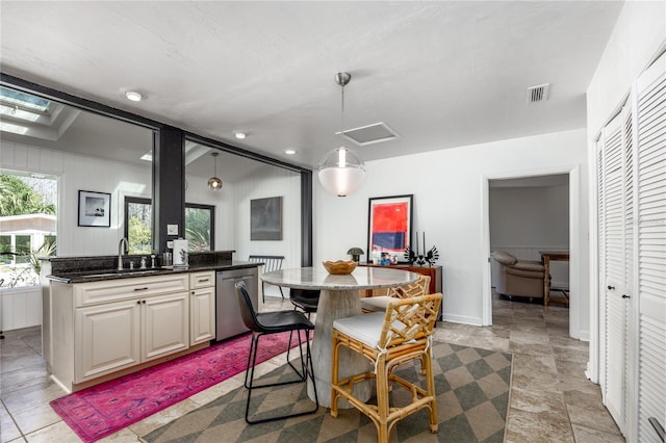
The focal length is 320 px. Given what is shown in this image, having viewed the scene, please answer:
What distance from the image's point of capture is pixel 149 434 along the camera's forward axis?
1860mm

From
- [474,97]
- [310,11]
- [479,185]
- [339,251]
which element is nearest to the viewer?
[310,11]

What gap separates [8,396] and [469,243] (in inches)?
187

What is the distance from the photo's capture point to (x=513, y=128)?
3670 millimetres

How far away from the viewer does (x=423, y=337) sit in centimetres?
188

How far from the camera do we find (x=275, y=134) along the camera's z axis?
12.8 ft

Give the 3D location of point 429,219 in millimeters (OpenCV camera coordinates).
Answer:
(1406, -23, 4621)

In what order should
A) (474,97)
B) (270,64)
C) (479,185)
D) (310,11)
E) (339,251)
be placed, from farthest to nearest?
(339,251)
(479,185)
(474,97)
(270,64)
(310,11)

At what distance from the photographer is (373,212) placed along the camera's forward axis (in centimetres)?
505

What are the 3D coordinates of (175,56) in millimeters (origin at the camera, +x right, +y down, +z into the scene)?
(-1103, -1154, 2213)

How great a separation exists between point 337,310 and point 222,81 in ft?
6.67

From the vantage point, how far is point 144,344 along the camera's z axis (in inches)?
108

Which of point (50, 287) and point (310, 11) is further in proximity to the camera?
point (50, 287)

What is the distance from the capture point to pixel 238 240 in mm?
7020

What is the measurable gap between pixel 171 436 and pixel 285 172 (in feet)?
16.0

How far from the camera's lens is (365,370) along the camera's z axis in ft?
7.31

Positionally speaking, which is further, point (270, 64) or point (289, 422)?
point (270, 64)

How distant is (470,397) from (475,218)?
2.55m

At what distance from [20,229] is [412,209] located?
542cm

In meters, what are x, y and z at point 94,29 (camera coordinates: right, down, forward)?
(-1.44, -1.16, 1.91)

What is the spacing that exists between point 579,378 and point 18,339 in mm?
5695

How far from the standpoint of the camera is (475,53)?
2.17 meters

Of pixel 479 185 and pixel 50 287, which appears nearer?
pixel 50 287
